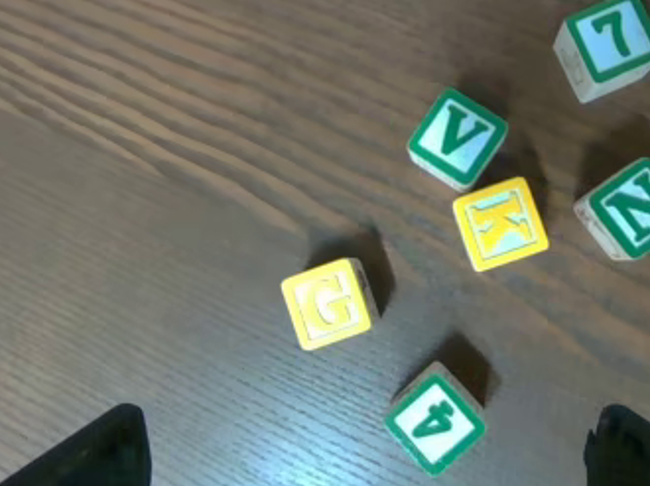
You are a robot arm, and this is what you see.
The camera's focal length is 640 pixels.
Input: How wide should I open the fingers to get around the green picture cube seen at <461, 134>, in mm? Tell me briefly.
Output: Roughly 31 mm.
